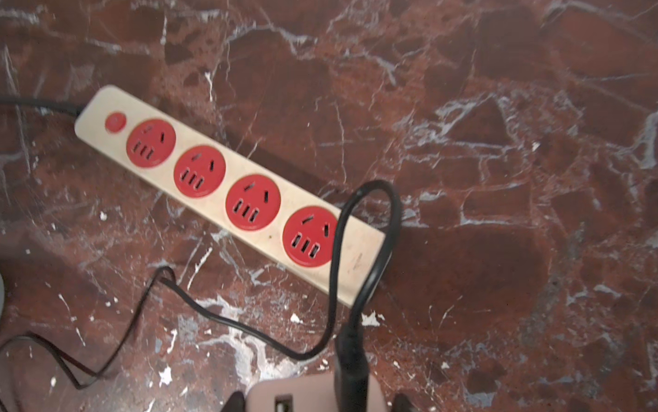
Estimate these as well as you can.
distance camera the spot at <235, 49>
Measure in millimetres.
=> Roughly 282 mm from the viewpoint.
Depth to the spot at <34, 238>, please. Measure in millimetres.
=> Around 239 mm.
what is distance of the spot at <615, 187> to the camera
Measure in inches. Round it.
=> Around 9 in.
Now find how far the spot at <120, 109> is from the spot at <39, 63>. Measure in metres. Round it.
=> Roughly 0.14 m.
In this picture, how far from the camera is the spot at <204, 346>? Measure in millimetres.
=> That's 206 mm.
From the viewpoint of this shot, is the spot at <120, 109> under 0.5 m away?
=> yes
